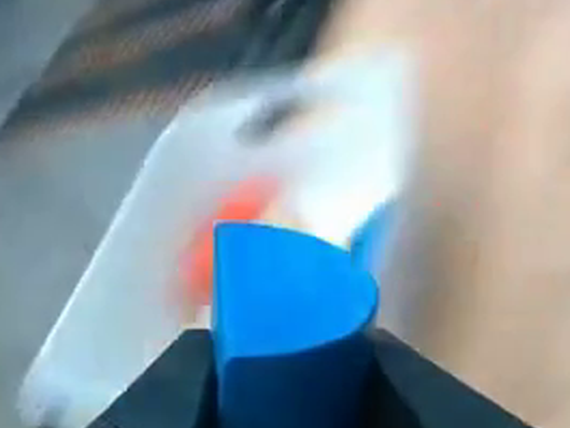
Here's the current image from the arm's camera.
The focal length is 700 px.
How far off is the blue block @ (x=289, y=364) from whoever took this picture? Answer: Approximately 87 mm.
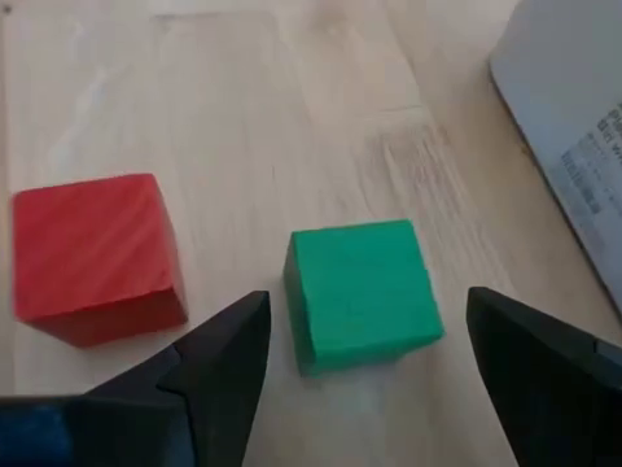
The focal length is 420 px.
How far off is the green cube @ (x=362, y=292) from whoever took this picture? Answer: Approximately 93 mm.
